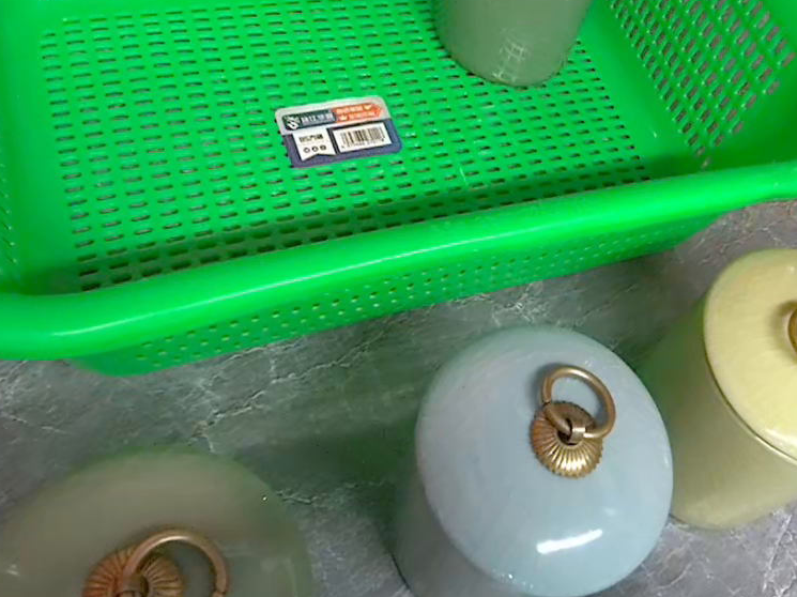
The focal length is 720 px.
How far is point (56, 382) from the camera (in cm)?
27.7
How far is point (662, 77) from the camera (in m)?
0.389
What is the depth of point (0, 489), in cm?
25.6
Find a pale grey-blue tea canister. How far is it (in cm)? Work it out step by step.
Pixel: (542, 470)
Endpoints: (414, 455), (667, 508)
Span in pixels = √((667 - 414)² + (508 - 455)²) = 258 px
Physical span ≈ 7.6 cm
Depth = focal length · physical span / span in pixels = 720 · 7.6 / 258 = 21.2 cm
